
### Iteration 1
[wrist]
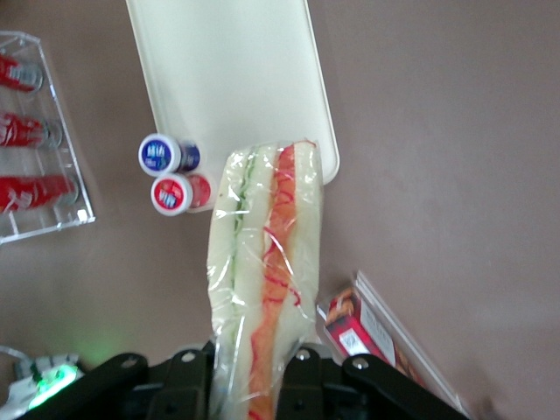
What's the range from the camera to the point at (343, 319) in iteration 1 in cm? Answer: 39.9 centimeters.

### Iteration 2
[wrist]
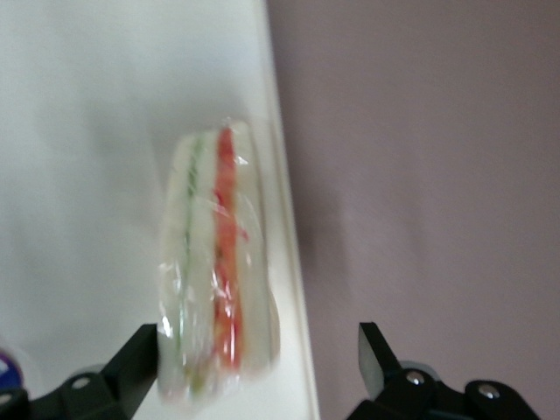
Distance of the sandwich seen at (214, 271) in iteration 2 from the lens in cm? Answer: 14.0 centimeters.
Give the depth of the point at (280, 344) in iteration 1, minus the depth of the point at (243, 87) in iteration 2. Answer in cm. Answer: -10.0 centimeters.
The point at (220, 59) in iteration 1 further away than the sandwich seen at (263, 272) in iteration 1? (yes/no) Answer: Yes.
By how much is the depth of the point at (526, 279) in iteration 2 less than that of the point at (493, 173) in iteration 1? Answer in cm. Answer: 21.2 centimeters.
